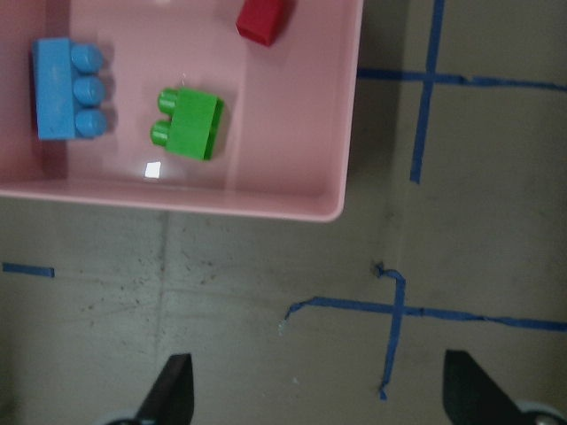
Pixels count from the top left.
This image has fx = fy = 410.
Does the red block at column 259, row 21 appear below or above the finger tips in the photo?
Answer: above
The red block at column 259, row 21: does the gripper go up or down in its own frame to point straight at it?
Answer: up
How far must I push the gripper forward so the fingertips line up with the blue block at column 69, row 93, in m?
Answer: 0.247 meters
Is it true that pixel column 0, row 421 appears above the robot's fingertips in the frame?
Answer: no
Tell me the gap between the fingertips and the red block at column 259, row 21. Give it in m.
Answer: 0.320 meters
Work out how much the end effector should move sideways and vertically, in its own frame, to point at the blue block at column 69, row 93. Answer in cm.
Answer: 21.8 centimeters to the left, then 14.5 centimeters up
